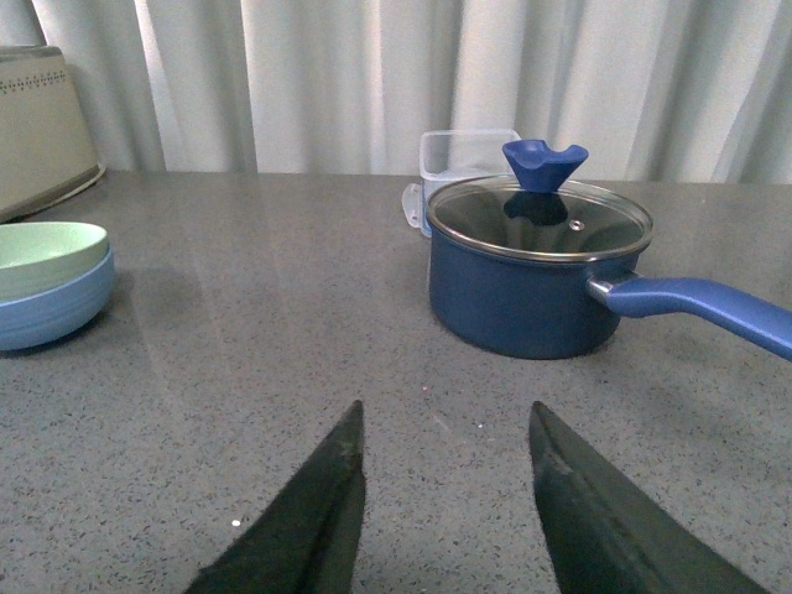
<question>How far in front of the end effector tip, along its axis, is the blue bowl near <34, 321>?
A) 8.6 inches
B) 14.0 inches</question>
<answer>A)</answer>
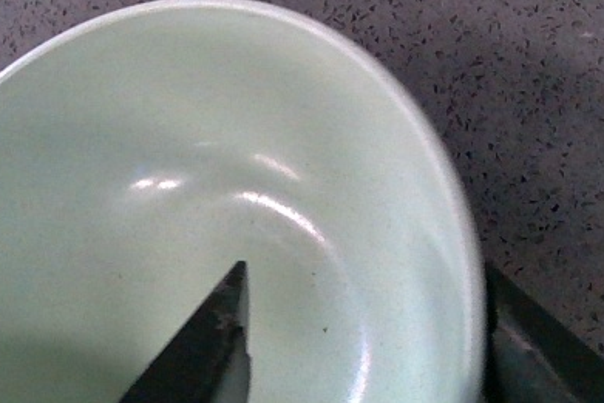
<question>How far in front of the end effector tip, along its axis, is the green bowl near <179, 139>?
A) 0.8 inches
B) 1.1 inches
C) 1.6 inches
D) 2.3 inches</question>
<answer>D)</answer>
